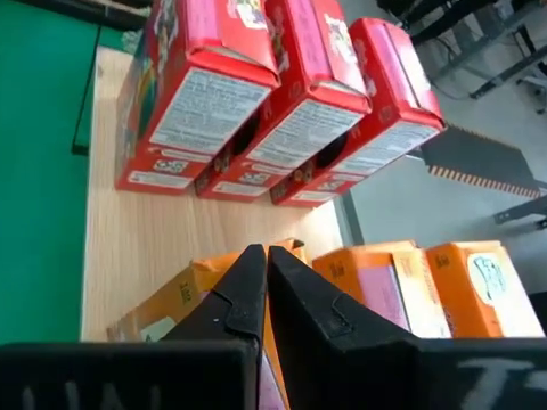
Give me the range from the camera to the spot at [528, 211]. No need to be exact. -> 8 feet
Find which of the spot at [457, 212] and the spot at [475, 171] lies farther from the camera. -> the spot at [475, 171]
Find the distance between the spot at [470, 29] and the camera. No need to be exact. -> 10 feet
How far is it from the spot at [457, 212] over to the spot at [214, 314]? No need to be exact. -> 8 feet
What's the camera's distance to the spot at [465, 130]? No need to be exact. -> 9 feet
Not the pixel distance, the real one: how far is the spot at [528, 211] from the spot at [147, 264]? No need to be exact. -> 10 feet
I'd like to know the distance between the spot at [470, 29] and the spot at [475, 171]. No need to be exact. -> 4 feet
